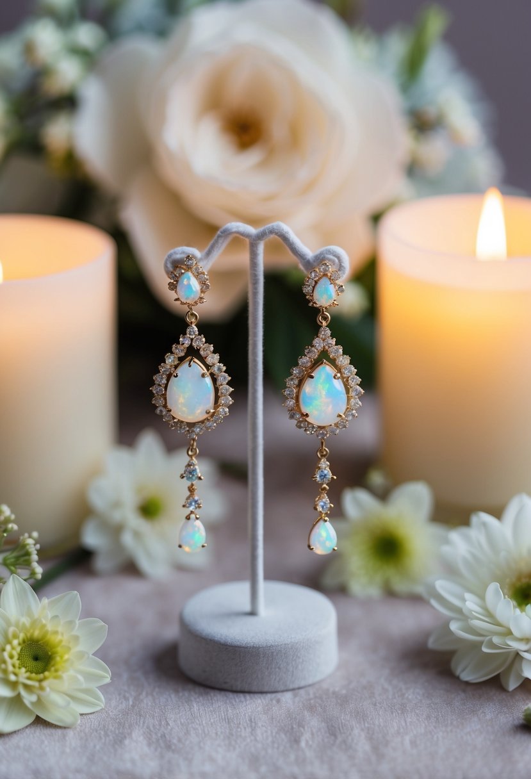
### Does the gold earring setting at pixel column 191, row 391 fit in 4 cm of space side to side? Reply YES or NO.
YES.

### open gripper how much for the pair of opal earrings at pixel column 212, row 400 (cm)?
4.4 cm.

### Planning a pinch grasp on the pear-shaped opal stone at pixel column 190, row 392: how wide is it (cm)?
1.1 cm.

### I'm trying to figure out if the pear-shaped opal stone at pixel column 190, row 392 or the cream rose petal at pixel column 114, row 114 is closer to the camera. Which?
The pear-shaped opal stone.

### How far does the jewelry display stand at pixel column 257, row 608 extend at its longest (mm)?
108 mm.

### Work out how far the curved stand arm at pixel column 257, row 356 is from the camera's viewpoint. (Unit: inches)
13.9 in.

